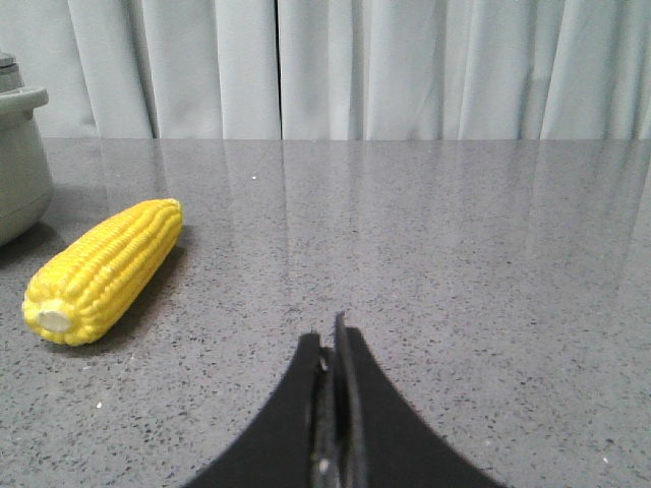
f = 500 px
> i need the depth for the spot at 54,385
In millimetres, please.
I'd estimate 254mm.
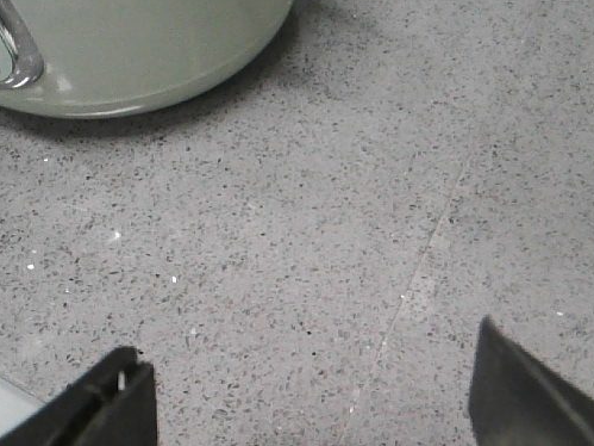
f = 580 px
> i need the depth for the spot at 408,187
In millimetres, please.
I'd estimate 331mm.
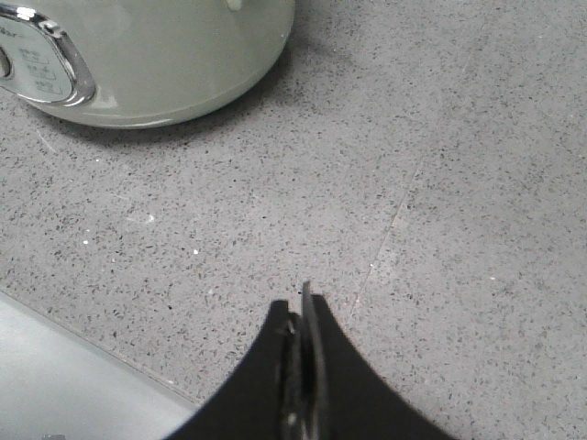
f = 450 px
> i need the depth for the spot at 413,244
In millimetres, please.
I'd estimate 307mm.
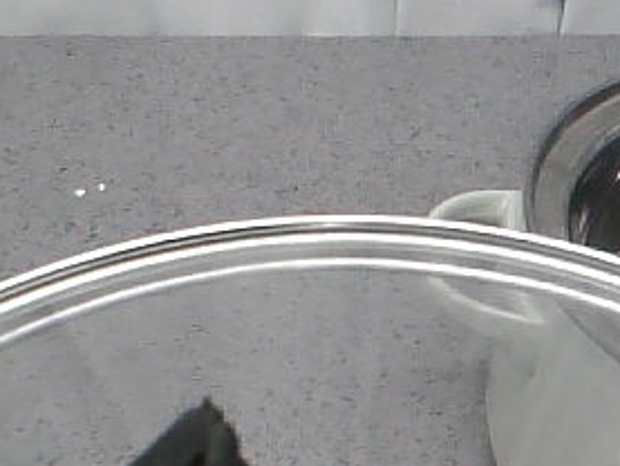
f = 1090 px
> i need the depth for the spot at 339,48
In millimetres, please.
I'd estimate 753mm.
